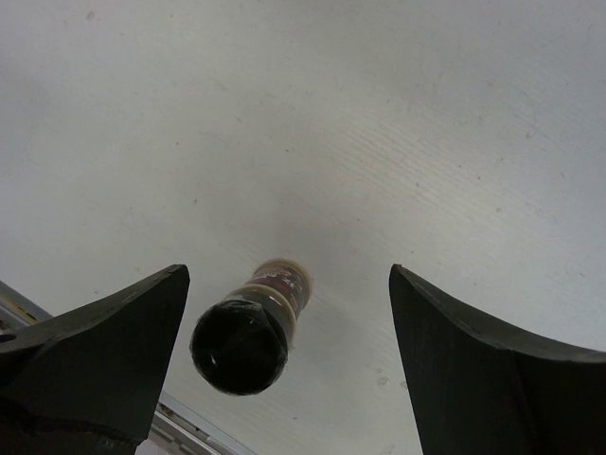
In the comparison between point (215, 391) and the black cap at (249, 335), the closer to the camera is the black cap at (249, 335).
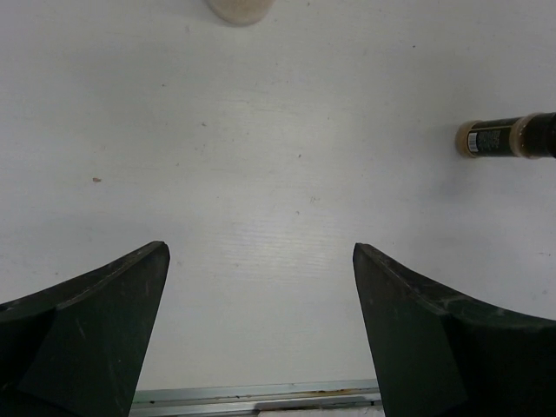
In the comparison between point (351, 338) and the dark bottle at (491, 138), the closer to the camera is the dark bottle at (491, 138).
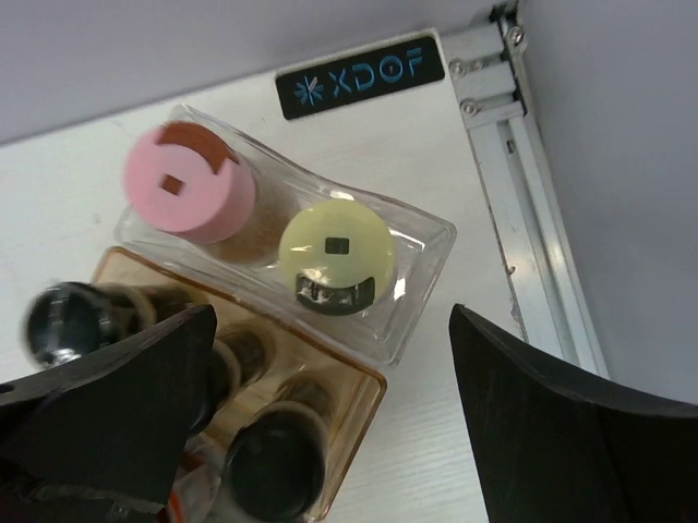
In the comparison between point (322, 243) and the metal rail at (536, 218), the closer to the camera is point (322, 243).
